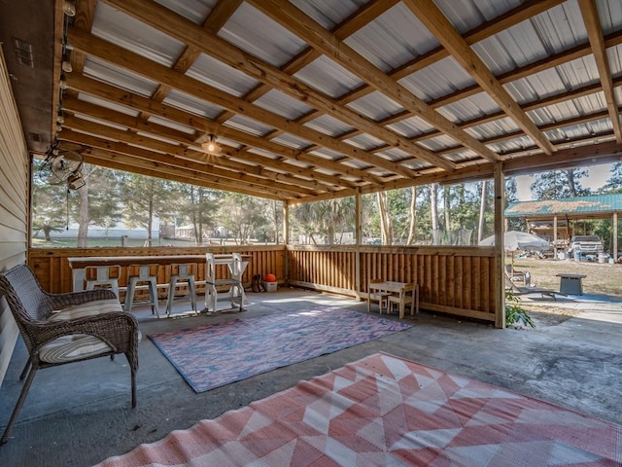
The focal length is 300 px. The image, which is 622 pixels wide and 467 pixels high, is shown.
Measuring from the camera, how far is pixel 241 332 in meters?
4.30

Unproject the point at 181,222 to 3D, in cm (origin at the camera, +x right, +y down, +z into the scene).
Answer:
(-429, -37, 1001)

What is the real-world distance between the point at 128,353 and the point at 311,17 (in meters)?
2.79

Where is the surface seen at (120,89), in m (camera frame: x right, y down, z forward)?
(-2.00, -1.52, 3.19)

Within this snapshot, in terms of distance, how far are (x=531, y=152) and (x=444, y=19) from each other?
3.48m

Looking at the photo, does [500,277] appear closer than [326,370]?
No

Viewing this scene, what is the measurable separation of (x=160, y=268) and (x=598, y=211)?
49.6 feet

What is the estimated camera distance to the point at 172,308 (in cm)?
572

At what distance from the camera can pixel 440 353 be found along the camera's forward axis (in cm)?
346

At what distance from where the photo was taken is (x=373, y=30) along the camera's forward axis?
2158 mm

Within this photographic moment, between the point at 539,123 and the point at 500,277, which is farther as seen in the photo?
the point at 500,277

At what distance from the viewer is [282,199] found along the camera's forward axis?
8.68 metres

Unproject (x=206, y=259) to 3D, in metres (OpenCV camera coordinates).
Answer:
(-1.90, 0.47, 5.50)

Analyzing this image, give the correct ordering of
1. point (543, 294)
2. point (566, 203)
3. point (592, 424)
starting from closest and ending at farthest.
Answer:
point (592, 424)
point (543, 294)
point (566, 203)

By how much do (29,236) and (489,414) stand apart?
717cm

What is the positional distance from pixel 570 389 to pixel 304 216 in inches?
344

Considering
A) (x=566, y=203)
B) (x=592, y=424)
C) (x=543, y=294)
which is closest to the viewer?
(x=592, y=424)

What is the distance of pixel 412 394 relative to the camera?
2.46 meters

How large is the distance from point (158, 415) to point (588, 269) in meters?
13.6

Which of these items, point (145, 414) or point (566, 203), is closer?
point (145, 414)

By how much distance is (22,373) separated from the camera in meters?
2.73

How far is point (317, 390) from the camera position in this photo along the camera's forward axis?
8.23 feet

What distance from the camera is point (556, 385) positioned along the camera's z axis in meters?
2.69
